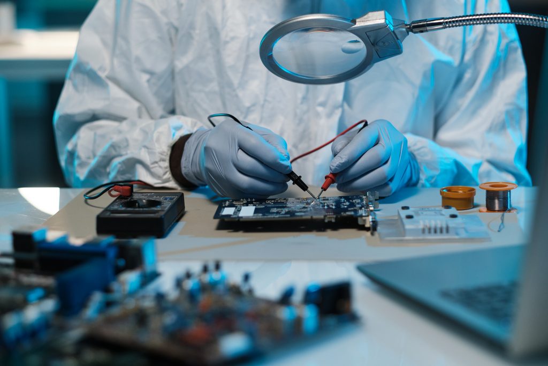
### How much length does the magnifier lens have?
a: 133 mm b: 92 mm
b: 92 mm

### Tell me the distance between the camera and the magnifier lens.
a: 1340 mm b: 776 mm
b: 776 mm

